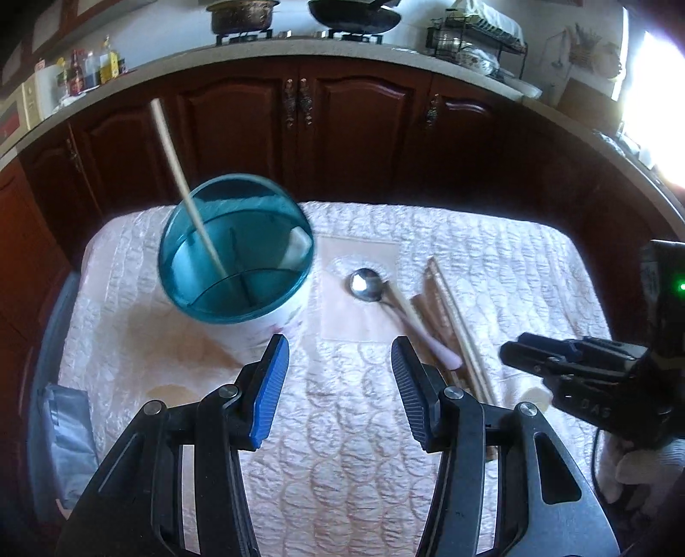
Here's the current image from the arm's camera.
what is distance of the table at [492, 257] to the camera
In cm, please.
34.2 cm.
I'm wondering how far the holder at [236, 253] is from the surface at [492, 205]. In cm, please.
107.7 cm.
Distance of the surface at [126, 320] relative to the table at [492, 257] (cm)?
50.4 cm.
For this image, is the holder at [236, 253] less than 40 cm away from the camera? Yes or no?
Yes.
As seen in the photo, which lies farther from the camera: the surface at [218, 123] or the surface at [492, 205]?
The surface at [492, 205].
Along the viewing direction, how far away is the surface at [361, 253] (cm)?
32.6 cm.
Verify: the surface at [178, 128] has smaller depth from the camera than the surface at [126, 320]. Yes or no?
No.
